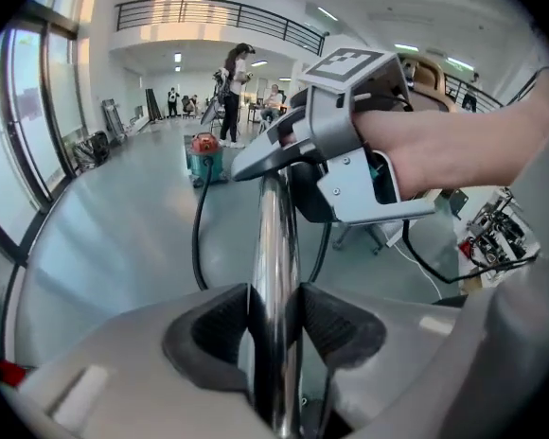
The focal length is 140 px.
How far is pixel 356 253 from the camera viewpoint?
1006mm

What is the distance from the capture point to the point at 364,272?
35.22 inches

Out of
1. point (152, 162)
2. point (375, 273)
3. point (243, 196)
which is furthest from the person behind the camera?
point (152, 162)

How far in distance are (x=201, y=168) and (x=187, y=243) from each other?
0.681m

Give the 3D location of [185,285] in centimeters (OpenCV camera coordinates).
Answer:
(-48.0, 36.3, 67.2)

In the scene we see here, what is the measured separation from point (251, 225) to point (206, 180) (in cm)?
49.9

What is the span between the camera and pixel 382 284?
0.832m

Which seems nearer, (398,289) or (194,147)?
(398,289)

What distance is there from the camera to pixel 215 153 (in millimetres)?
1135

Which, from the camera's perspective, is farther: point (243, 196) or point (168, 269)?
point (243, 196)

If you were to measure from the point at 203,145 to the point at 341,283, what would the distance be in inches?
58.07

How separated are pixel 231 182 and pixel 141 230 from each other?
0.932 m

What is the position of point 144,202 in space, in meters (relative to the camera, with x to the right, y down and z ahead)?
(-1.178, -0.138, 1.023)

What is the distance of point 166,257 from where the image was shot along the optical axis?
75.0 cm

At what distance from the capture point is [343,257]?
3.156 feet

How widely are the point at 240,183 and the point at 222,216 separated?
50.9 centimetres

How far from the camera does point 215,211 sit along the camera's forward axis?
3.616 ft

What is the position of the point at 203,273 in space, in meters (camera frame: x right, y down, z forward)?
(-0.400, 0.313, 0.742)

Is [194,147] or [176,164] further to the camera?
[176,164]

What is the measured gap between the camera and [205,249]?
85.3 cm

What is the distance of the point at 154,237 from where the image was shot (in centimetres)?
82.4

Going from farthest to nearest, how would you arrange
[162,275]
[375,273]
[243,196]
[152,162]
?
[152,162]
[243,196]
[375,273]
[162,275]

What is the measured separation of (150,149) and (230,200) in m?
2.193
